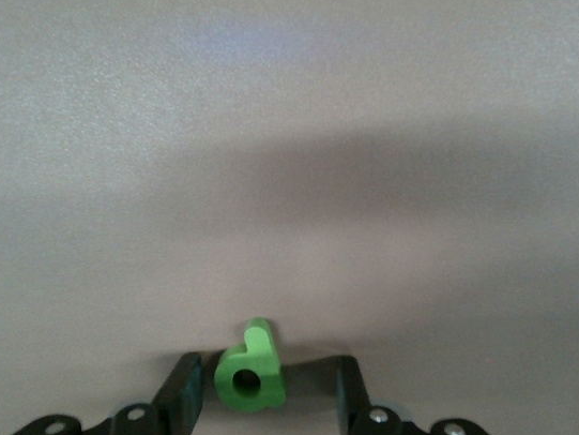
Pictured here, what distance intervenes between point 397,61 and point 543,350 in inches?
4.59

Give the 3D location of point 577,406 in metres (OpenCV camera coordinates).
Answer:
(0.110, 0.072, 0.153)

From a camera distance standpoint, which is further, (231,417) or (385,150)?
(231,417)

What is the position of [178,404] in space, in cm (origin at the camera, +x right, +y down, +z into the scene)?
(-3.5, 5.9, 12.9)

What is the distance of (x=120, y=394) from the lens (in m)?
0.159

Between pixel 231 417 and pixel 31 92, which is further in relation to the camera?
pixel 231 417

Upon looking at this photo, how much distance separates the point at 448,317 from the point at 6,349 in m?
0.166

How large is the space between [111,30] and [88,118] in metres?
0.029

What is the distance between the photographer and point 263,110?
13.7cm

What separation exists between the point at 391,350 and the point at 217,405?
70mm

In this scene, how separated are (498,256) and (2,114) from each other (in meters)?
0.176

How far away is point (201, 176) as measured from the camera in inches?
5.56

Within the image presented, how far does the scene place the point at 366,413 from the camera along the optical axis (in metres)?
0.114

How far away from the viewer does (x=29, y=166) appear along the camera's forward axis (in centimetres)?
14.3

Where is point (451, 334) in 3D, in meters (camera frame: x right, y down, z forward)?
(0.059, 0.043, 0.149)

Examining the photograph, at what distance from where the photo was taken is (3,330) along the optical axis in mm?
155

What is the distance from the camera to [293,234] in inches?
5.67

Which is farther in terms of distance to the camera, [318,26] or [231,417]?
[231,417]

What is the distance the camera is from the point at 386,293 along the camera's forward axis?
0.147m

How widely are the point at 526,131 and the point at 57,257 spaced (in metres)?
0.167

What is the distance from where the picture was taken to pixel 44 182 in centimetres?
14.4
